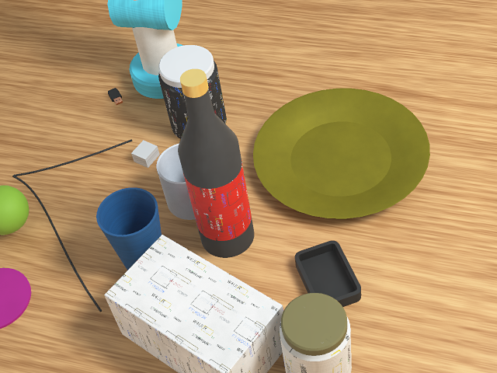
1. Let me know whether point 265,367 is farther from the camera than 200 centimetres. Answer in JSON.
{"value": false}
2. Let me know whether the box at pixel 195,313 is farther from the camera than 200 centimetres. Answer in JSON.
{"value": false}
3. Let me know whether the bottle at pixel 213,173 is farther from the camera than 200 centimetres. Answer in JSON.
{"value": false}
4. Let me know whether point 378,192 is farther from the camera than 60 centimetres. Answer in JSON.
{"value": true}
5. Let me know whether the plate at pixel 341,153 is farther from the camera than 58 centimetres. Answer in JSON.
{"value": true}
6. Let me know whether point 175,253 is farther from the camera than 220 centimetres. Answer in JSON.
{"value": false}
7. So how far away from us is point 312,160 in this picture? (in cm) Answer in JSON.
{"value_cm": 121.0}
